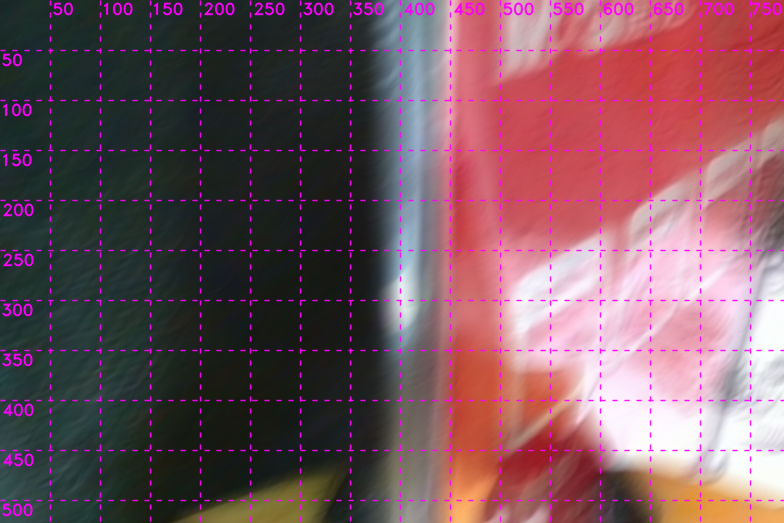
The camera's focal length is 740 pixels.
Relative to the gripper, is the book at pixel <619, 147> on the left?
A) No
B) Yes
A)
